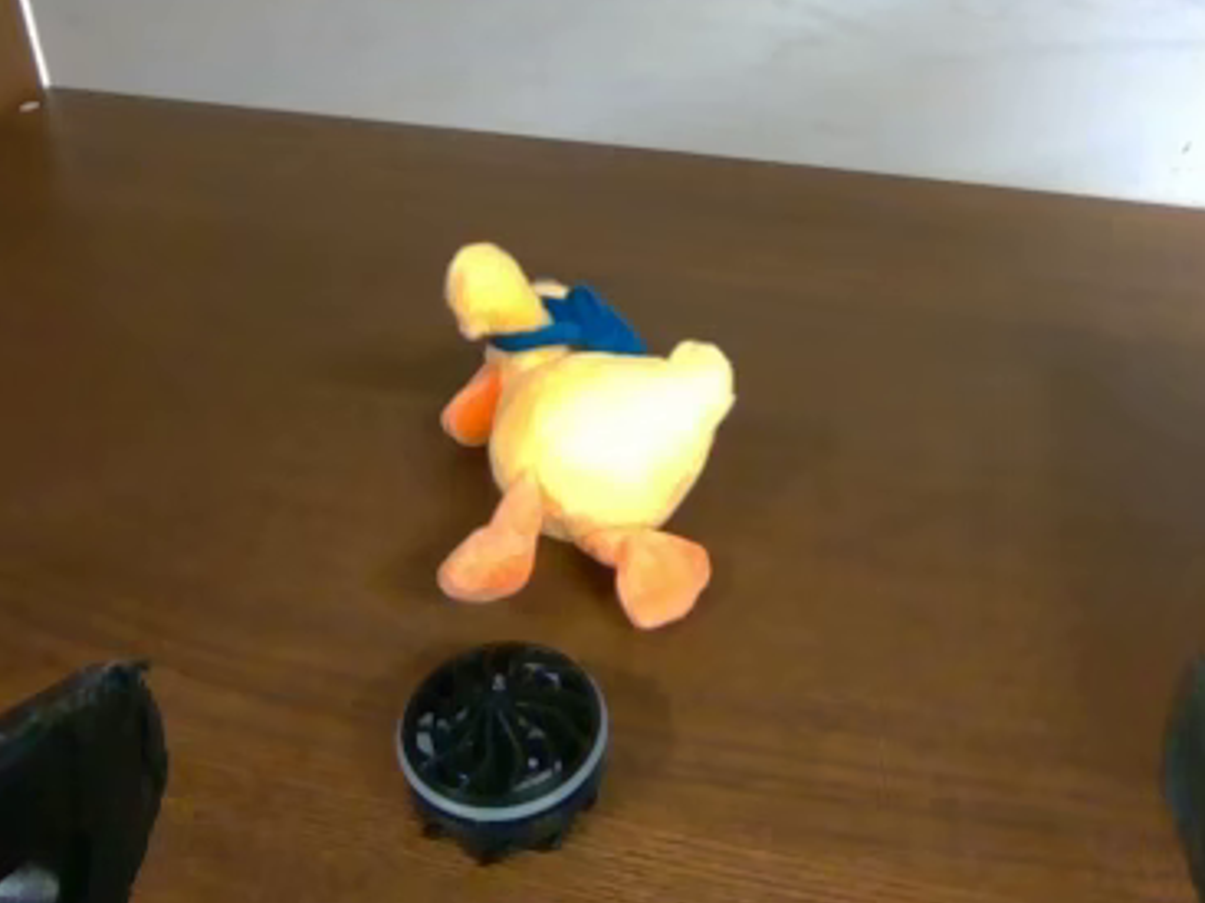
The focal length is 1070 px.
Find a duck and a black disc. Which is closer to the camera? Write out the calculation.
Duck: at (586, 435), depth ≈ 32.0 cm
Black disc: at (500, 730), depth ≈ 26.0 cm
Compare the depths: 26.0 < 32.0
Closer to the camera: black disc
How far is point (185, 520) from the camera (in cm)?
35.6
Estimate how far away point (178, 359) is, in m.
0.436
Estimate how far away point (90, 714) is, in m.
0.085
